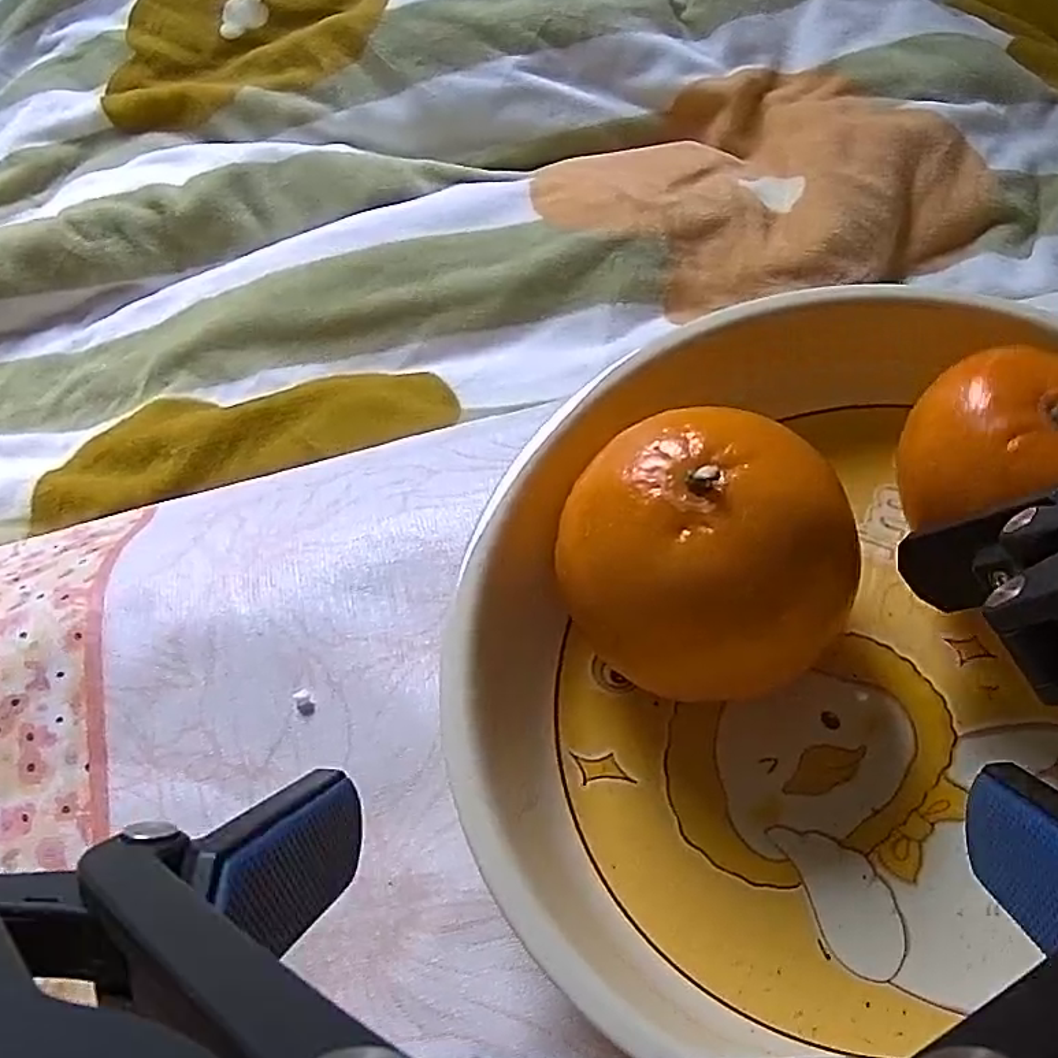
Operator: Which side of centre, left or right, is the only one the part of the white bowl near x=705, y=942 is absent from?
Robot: Left
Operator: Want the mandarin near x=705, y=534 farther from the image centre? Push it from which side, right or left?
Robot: Left
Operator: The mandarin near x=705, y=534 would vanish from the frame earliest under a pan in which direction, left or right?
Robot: Left
